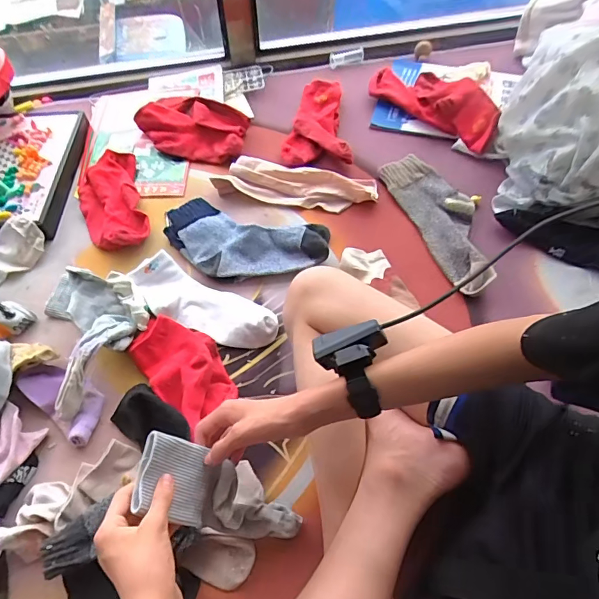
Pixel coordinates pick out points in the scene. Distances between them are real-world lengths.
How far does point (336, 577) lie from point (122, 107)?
0.920m

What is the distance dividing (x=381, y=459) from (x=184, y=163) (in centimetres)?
61.9

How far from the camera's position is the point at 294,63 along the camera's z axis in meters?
0.945

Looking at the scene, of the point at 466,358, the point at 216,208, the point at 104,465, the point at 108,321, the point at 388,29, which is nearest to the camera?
the point at 466,358

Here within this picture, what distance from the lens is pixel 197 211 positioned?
71.6 centimetres

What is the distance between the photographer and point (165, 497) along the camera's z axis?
14.04 inches

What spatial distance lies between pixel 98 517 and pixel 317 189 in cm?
58.6

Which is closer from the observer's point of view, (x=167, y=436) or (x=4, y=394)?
(x=167, y=436)

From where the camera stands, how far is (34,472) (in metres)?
0.512

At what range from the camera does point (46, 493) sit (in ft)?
1.578

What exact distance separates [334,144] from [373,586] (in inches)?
25.98

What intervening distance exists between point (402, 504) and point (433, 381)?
138 mm

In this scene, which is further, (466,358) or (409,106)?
(409,106)

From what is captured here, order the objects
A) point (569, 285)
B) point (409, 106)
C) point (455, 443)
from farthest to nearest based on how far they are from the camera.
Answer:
point (409, 106) > point (569, 285) > point (455, 443)

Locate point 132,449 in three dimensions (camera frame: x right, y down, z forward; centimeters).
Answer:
(-21.5, 19.3, 52.0)

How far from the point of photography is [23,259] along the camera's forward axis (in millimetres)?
680

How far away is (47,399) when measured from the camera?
0.547 m

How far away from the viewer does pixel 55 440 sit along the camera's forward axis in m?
0.539

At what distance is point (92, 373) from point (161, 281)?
172 mm

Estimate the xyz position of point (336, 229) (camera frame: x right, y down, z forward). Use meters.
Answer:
(0.057, -0.110, 0.718)

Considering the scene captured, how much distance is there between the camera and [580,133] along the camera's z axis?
2.144 feet

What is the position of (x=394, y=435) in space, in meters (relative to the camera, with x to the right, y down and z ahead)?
(0.104, 0.151, 0.473)

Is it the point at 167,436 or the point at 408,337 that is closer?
the point at 167,436
